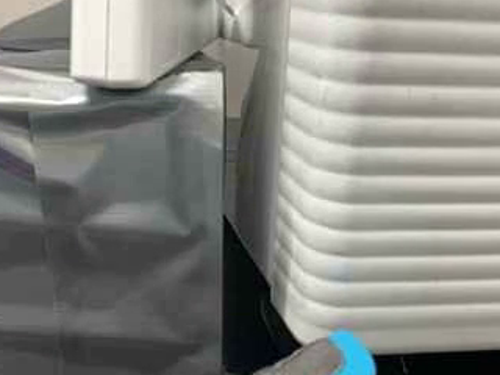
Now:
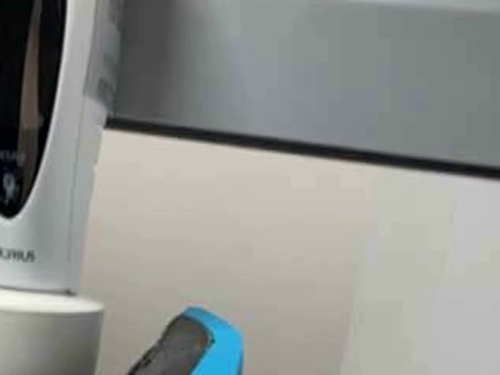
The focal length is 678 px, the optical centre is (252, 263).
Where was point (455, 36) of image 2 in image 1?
out of view
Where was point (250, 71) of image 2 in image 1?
out of view
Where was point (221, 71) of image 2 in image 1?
out of view
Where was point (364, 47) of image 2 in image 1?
out of view
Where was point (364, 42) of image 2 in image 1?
out of view
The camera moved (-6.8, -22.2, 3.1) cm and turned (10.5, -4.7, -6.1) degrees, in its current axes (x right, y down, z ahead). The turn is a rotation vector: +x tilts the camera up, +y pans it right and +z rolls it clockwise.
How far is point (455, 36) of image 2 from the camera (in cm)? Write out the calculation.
Match in image 1: out of view, so can't triangulate
Depth ≈ 17.0 cm
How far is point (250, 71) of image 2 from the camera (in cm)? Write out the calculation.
Match in image 1: out of view, so can't triangulate
Depth ≈ 17.8 cm
